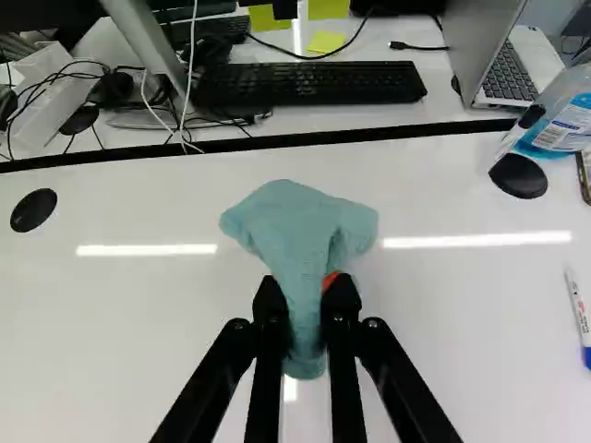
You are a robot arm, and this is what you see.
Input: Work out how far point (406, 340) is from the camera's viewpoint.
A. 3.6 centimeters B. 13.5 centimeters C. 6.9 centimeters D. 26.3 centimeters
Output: D.
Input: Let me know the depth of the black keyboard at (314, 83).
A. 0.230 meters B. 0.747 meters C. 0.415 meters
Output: C.
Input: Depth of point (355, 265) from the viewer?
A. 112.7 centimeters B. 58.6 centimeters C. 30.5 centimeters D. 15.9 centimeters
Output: C.
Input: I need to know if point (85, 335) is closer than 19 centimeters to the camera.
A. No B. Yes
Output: A.
